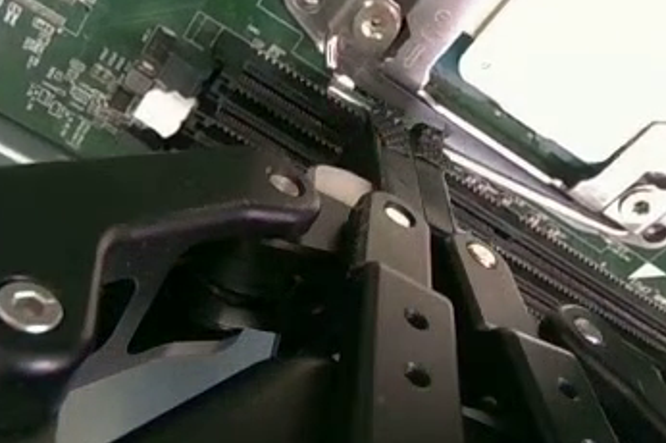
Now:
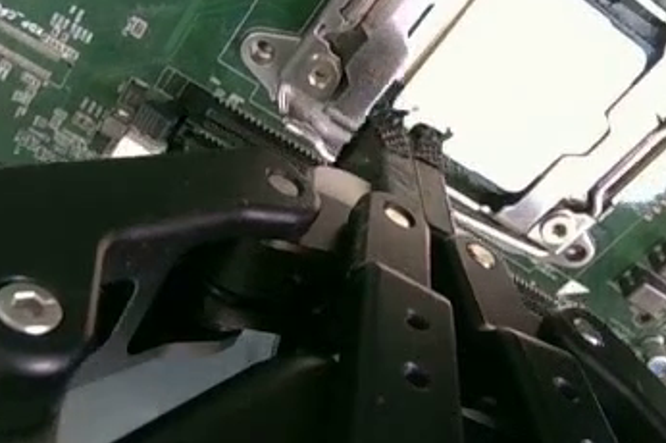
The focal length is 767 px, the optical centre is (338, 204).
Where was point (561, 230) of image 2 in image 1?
[642, 207]
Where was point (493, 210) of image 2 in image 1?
[567, 185]
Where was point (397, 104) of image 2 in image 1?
[464, 60]
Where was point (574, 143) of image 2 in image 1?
out of view
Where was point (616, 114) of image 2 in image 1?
out of view
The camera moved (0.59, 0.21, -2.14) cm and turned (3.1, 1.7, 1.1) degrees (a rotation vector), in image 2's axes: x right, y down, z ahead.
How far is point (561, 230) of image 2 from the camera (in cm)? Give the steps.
In image 1: (642, 207)
Lens distortion: small
With the camera's turn undone = (642, 207) rotated by (-3.1, -1.7, -1.1) degrees = (617, 243)
Parallax in x = 617 - 561 = 56 px
Pixels from centre = 617 - 338 = 279 px
Depth = (focal length × move right - pixels from centre × move ahead) / parallax = (767 × 0.59 - 279 × (-2.14)) / 56 = (452.53 - (-597.06)) / 56 = 1049.59 / 56 = 18.7 cm
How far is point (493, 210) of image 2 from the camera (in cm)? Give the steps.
In image 1: (567, 185)
Lens distortion: small
With the camera's turn undone = (567, 185) rotated by (-3.1, -1.7, -1.1) degrees = (542, 222)
Parallax in x = 542 - 493 = 49 px
Pixels from centre = 542 - 338 = 204 px
Depth = (focal length × move right - pixels from centre × move ahead) / parallax = (767 × 0.59 - 204 × (-2.14)) / 49 = (452.53 - (-436.56)) / 49 = 889.09 / 49 = 18.1 cm
